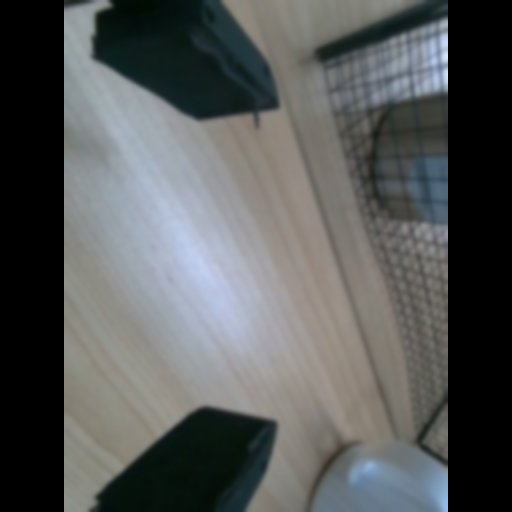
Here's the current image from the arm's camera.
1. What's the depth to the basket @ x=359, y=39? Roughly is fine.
approx. 159 millimetres
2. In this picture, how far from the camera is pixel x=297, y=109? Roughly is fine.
approx. 189 millimetres
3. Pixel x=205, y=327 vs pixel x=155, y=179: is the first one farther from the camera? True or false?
true
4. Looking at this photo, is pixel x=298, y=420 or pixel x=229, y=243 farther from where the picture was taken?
pixel x=298, y=420
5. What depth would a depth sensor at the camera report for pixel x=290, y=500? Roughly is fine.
approx. 245 millimetres
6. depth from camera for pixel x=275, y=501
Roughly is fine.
approx. 236 millimetres
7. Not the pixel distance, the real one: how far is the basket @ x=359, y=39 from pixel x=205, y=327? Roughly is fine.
approx. 159 millimetres
